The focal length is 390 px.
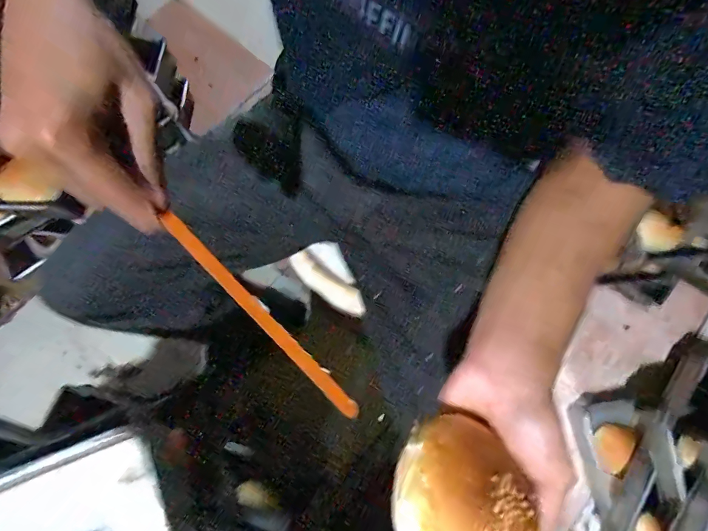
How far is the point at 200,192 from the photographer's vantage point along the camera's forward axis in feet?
1.428

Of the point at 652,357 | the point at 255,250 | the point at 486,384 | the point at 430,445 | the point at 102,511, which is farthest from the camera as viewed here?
the point at 652,357

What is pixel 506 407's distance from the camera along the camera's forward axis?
0.255 meters

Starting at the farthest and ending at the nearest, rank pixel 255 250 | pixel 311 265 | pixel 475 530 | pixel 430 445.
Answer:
pixel 311 265
pixel 255 250
pixel 430 445
pixel 475 530

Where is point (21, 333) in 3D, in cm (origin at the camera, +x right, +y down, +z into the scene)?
(-41.7, 8.5, 47.0)

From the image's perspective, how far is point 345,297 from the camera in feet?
1.774

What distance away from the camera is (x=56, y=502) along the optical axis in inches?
11.26

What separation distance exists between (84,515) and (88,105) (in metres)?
0.297

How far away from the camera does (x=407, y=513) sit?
22.6 centimetres

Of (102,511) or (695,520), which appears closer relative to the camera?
(102,511)

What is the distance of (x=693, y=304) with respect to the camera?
93.0cm

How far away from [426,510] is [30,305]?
20.18 inches

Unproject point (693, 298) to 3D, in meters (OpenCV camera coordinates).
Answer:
(0.775, 0.076, 0.932)

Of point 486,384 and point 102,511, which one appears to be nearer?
point 486,384

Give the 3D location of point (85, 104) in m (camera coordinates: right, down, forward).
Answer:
(-0.143, -0.086, 0.198)

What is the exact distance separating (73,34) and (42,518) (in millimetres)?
349

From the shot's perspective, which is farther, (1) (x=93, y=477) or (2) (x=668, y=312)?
(2) (x=668, y=312)

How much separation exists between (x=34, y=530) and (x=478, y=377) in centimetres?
34.4

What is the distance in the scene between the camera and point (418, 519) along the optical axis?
22.1cm

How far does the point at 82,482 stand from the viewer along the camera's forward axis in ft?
0.950

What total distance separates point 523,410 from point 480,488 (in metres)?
0.055

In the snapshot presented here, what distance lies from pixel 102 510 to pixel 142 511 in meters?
0.030

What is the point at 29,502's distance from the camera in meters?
0.282
